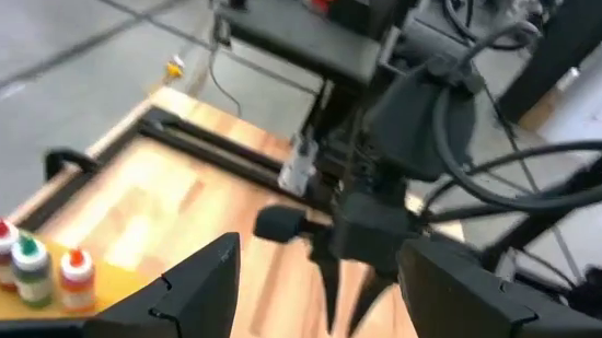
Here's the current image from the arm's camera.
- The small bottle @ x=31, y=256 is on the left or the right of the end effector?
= left
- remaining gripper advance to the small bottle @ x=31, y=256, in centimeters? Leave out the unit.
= 21.8
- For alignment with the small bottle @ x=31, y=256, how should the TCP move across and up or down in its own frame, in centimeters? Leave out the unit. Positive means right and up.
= -27.9, -13.4
